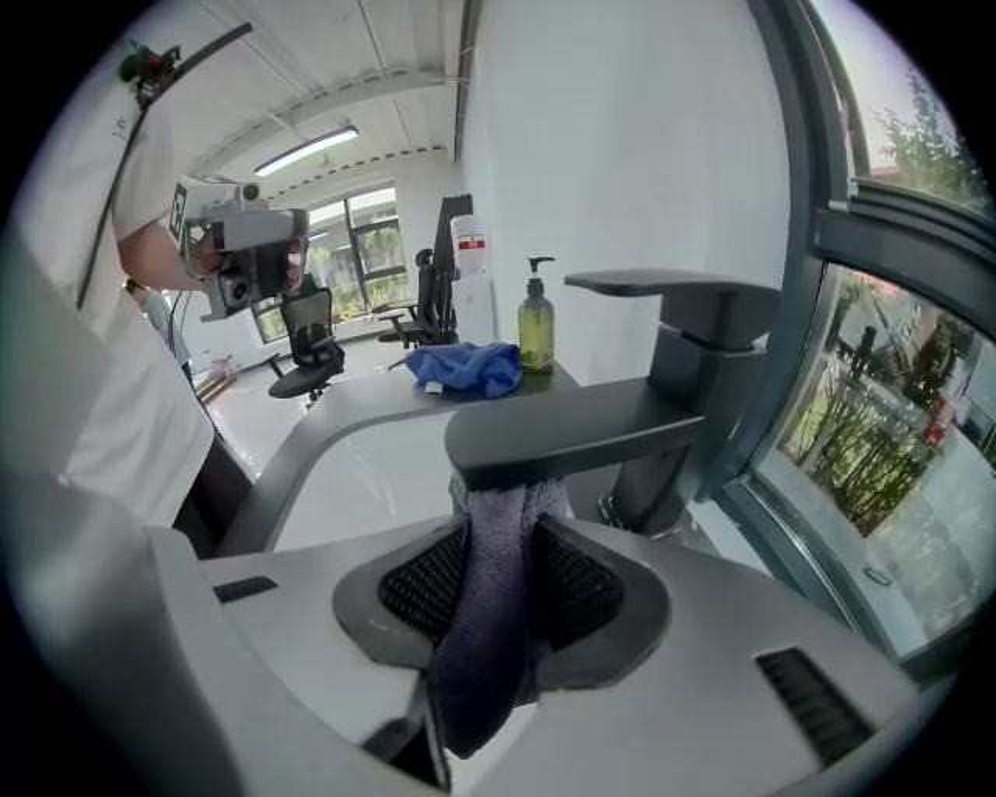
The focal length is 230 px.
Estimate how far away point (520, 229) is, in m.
0.79
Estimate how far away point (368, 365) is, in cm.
272.0
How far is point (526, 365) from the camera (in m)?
0.40
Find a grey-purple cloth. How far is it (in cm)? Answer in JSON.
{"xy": [494, 607], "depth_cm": 8.8}
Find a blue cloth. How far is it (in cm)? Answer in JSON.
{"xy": [466, 366], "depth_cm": 36.1}
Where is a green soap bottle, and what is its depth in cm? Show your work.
Pixel: (539, 329)
Endpoints: (536, 257), (536, 372)
Span in pixels = 372 - 257 = 115 px
True span ≈ 18.5 cm
Distance = focal length * true span / span in pixels = 230 * 18.5 / 115 = 37.0 cm
